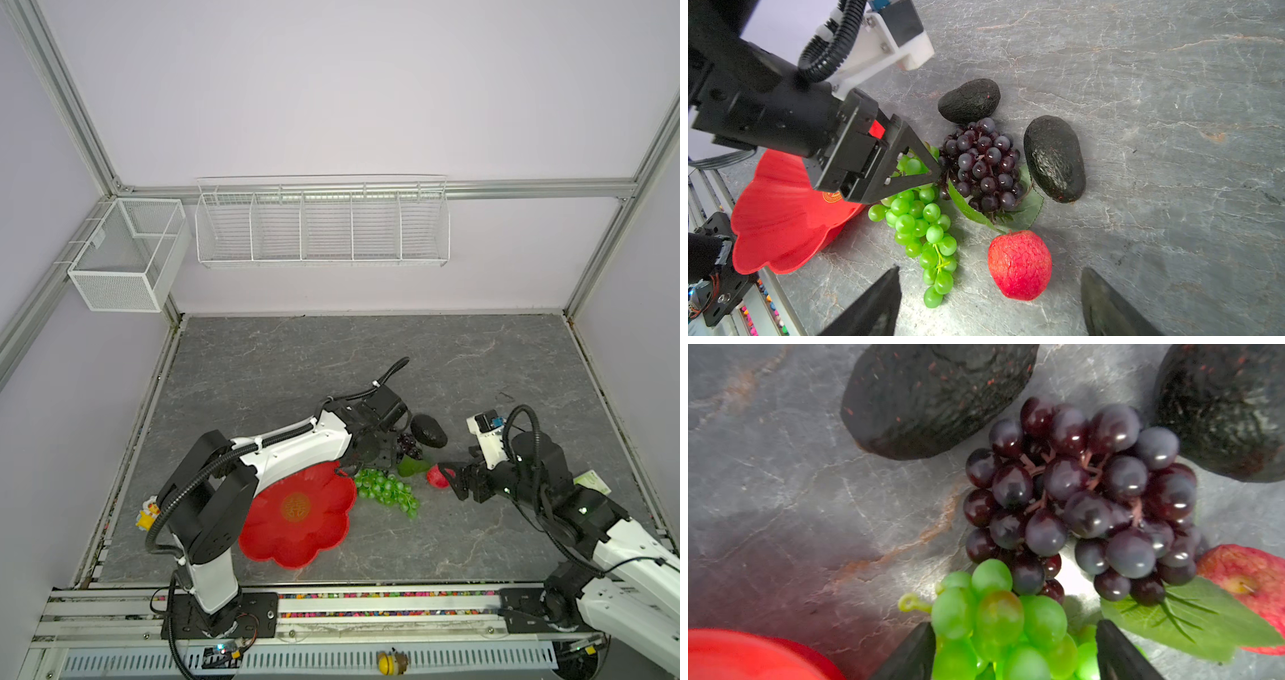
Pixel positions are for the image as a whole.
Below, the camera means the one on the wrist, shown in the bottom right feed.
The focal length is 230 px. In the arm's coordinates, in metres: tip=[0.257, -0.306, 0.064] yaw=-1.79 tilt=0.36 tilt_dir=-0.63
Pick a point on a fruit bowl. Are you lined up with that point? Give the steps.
Fruit bowl: at (748, 672)
Spot straight below the gripper: (1006, 638)
Offset right in the image ~ -0.138 m
Offset up in the image ~ -0.040 m
Image right, in the arm's axes = (cos(yaw), sin(yaw)) = (cos(-1.79), sin(-1.79)) = (-0.217, -0.976)
Image up, in the arm's axes = (-sin(yaw), cos(yaw)) = (0.976, -0.217)
Move = offset right * image right + offset up * image up = -0.138 * (-0.217, -0.976) + (-0.040) * (0.976, -0.217) = (-0.009, 0.143) m
New position = tip + move = (0.257, -0.306) + (-0.009, 0.143) = (0.248, -0.163) m
Distance to move = sqrt((-0.009)**2 + 0.143**2) = 0.143 m
Lined up (within 0.02 m)? 0.143 >= 0.02, so no
